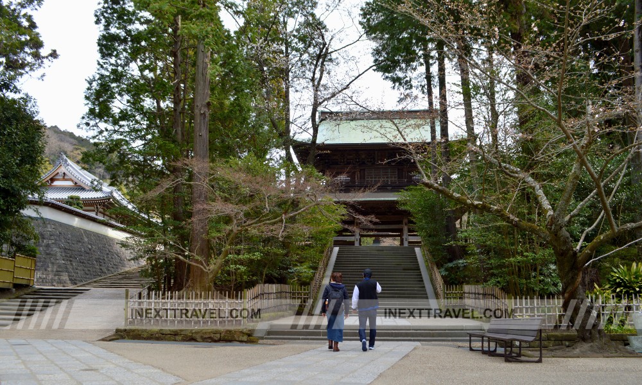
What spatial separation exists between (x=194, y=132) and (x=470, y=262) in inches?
348

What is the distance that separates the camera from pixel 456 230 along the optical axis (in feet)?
61.1

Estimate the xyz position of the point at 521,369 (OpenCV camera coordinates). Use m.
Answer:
(2.64, 2.33, 6.27)

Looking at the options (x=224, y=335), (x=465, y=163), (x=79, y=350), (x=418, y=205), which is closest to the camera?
(x=79, y=350)

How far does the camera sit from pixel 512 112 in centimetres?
1185

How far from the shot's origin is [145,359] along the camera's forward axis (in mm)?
6980

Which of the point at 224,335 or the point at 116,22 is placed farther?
the point at 116,22

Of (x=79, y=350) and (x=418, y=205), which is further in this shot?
(x=418, y=205)

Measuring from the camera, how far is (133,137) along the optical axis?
50.3ft

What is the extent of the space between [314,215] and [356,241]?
10596mm

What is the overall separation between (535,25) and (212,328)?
11581 mm

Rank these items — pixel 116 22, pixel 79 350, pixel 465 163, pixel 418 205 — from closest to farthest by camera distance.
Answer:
pixel 79 350 < pixel 465 163 < pixel 116 22 < pixel 418 205

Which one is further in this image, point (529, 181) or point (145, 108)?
point (145, 108)

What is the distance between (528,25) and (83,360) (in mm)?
13322

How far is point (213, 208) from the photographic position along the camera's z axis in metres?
10.9

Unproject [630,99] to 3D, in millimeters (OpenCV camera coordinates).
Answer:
(5966, -1790, 9203)

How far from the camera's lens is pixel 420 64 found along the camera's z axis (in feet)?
56.4

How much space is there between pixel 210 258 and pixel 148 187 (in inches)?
141

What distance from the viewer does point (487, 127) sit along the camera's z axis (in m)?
10.3

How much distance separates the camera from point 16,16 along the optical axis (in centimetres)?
1650

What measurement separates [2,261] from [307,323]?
35.1 ft

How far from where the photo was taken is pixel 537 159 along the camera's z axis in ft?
28.4

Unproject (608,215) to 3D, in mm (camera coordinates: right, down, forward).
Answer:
(4540, 370, 7535)
